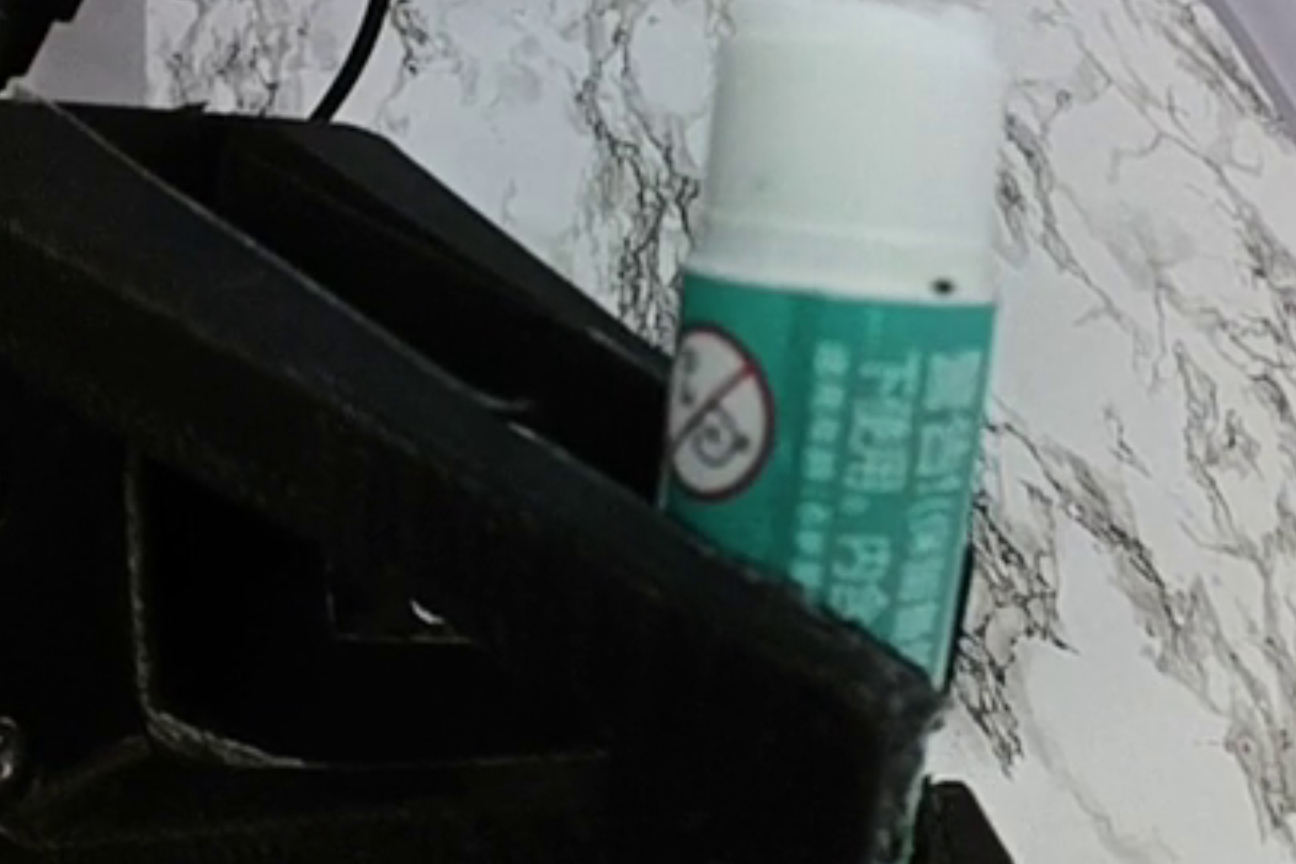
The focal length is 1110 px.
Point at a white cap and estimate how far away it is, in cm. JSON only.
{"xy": [859, 110], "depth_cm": 5.8}
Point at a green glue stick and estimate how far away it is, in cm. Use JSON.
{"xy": [830, 382], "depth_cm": 5.9}
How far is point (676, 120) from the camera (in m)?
0.51
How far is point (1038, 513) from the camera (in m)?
0.44
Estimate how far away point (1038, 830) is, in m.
0.37
